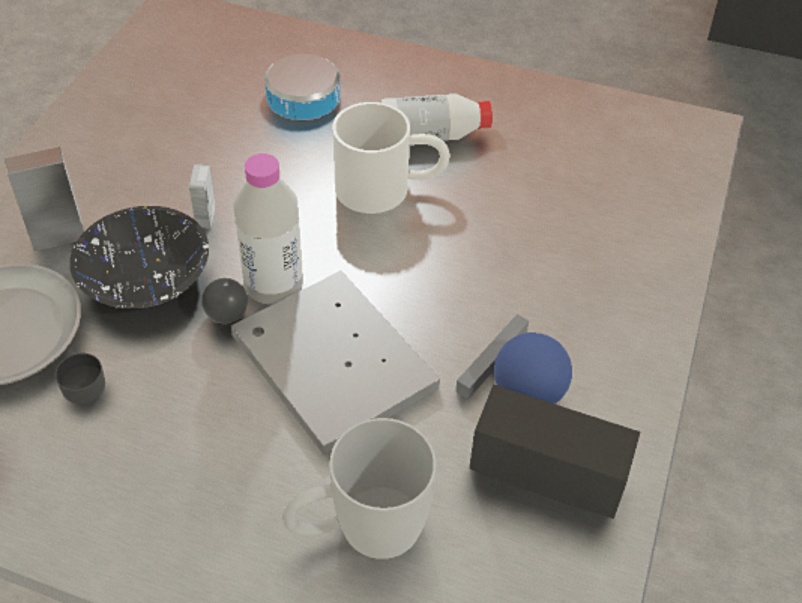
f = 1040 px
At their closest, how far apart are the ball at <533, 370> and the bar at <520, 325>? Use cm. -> 0.8 cm
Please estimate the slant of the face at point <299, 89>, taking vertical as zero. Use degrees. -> 88°
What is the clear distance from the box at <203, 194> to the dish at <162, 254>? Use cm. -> 1.0 cm
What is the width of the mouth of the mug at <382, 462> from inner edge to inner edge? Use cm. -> 7.5 cm
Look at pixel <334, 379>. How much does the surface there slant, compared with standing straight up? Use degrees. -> 90°
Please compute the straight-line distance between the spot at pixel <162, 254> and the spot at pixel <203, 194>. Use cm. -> 7.2 cm
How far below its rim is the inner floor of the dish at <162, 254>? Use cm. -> 2.4 cm
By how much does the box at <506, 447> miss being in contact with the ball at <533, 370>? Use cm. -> 1.0 cm
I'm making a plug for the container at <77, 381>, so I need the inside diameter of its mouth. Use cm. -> 3.9 cm
